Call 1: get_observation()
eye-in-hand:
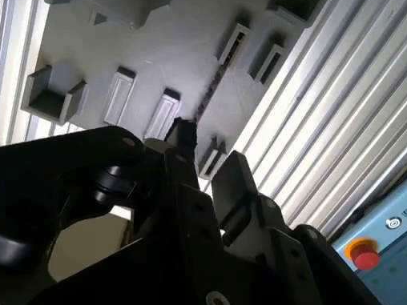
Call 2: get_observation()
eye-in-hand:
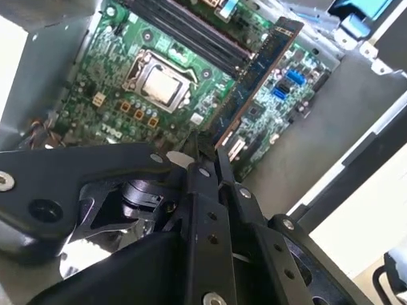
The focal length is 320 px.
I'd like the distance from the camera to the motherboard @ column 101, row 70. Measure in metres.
roughly 0.359 meters
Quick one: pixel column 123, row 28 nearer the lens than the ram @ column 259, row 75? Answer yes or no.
no
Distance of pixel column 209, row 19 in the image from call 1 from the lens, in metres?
roughly 0.280 meters
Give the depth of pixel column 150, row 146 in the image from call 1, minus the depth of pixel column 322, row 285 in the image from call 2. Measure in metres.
0.021 meters
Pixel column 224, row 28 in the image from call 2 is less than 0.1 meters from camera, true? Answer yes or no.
no
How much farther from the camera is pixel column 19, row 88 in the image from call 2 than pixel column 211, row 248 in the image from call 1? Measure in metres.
0.162 meters
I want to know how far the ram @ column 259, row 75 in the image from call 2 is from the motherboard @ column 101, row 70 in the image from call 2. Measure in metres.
roughly 0.259 meters
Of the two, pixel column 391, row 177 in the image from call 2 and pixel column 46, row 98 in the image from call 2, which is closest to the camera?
pixel column 46, row 98 in the image from call 2
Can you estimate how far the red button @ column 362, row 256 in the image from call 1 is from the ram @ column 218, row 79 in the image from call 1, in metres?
roughly 0.254 meters
